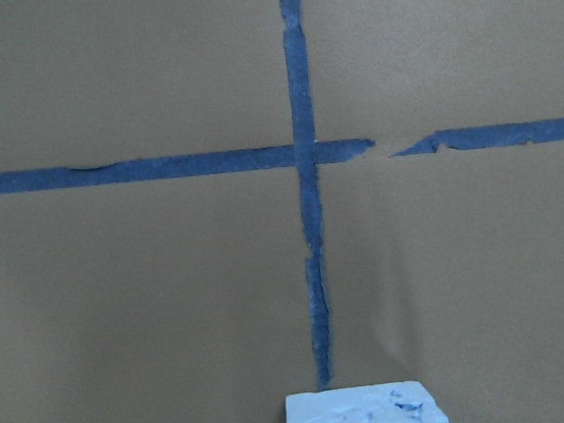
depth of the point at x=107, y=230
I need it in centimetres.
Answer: 22.0 centimetres
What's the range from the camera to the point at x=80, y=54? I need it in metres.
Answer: 0.223 metres
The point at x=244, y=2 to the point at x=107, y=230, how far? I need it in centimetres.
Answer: 12.3 centimetres
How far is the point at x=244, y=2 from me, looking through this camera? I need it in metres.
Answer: 0.220 metres
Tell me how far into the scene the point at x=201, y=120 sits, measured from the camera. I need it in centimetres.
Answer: 21.9 centimetres
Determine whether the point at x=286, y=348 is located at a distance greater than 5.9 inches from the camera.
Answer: Yep
